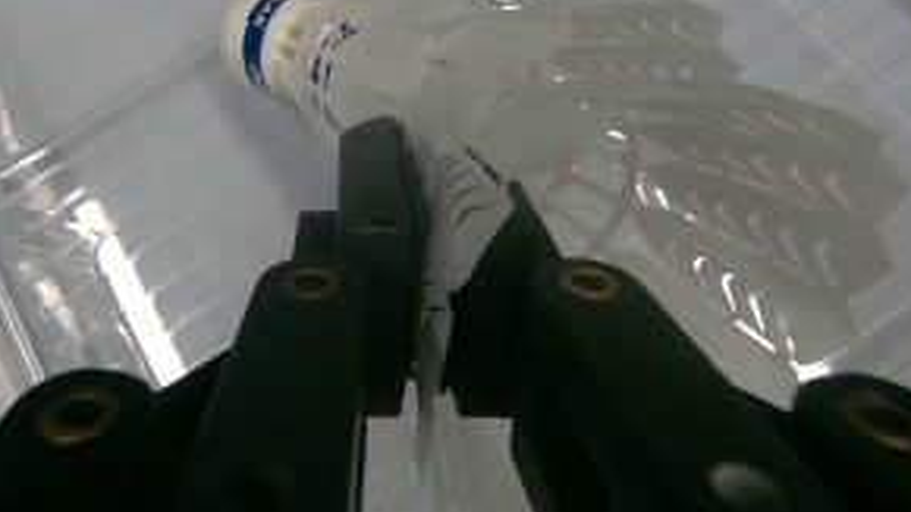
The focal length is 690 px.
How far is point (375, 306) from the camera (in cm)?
8.0
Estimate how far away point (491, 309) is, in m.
0.079
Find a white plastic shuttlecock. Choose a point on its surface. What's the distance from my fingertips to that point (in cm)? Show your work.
Where the fingertips would meet: at (410, 200), depth ~ 11.2 cm
White plastic shuttlecock: at (752, 243), depth ~ 13.6 cm
Forward = object depth - fingertip depth = 13.6 - 11.2 = 2.4 cm
Right of the fingertips ~ 7.0 cm
Down from the fingertips ~ 1.0 cm
Distance = sqrt(forward**2 + right**2 + down**2) = sqrt(2.4**2 + 7.0**2 + 1.0**2) = 7.5 cm
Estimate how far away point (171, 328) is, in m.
0.163
